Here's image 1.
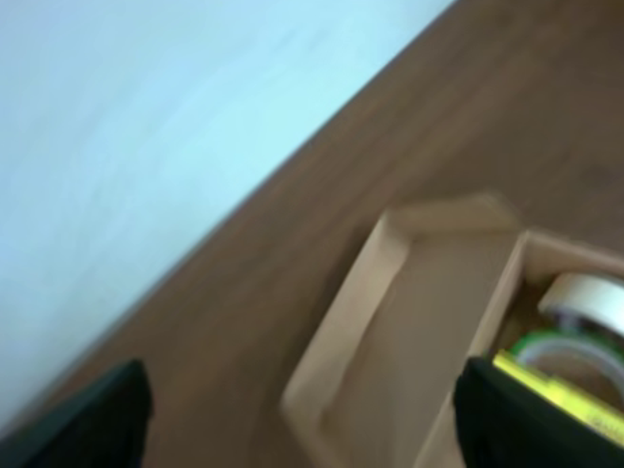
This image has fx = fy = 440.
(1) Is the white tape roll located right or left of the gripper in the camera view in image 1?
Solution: right
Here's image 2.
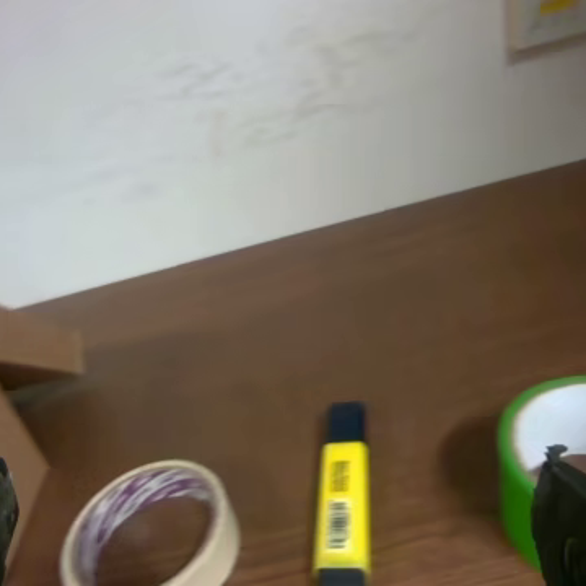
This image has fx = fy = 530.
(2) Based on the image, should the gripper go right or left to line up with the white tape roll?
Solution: left
